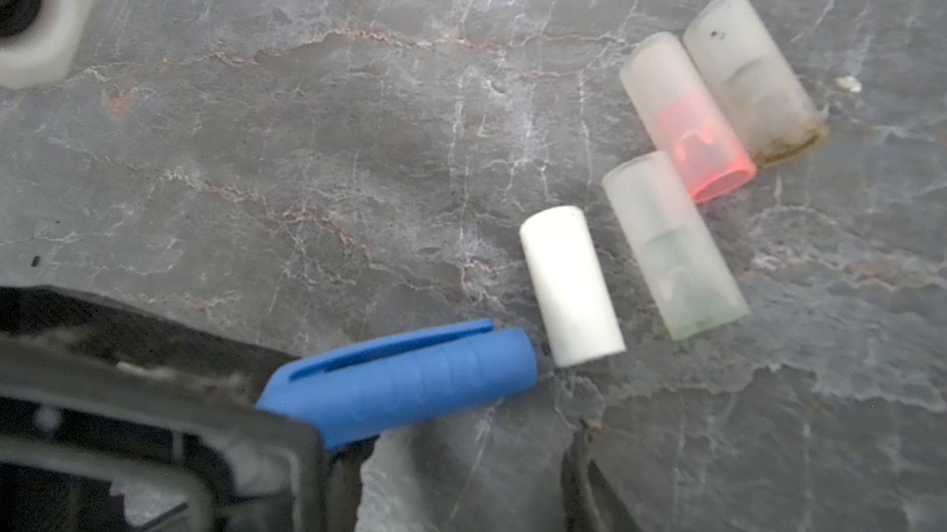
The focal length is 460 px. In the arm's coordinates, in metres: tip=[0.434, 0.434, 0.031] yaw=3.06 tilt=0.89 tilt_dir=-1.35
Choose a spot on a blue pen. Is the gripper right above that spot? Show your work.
Blue pen: at (395, 380)
Where the gripper would land: (470, 475)
Offset right in the picture ≈ -0.003 m
Offset up in the picture ≈ 0.018 m
Picture right, in the arm's axes = (cos(yaw), sin(yaw)) = (cos(3.06), sin(3.06)) = (-0.997, 0.082)
Picture up, in the arm's axes = (-sin(yaw), cos(yaw)) = (-0.082, -0.997)
Move = offset right × picture right + offset up × picture up = -0.003 × (-0.997, 0.082) + 0.018 × (-0.082, -0.997) = (0.002, -0.018) m
Target = tip + move = (0.434, 0.434) + (0.002, -0.018) = (0.436, 0.416) m
Distance to move = √(0.002² + (-0.018)²) = 0.018 m
Lined up (within 0.02 m)? 0.018 < 0.02, so yes
